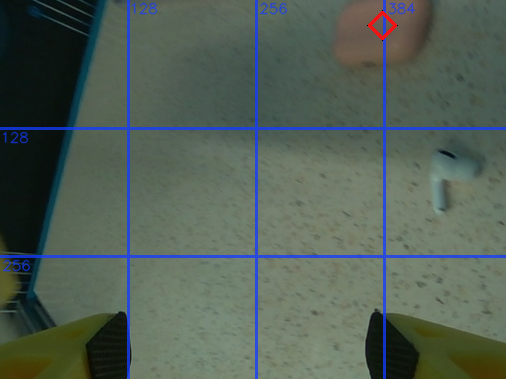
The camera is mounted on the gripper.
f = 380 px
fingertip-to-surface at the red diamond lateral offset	right: 3.2 inches
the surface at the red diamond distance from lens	8.8 inches
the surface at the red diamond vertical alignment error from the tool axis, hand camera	up: 2.4 inches
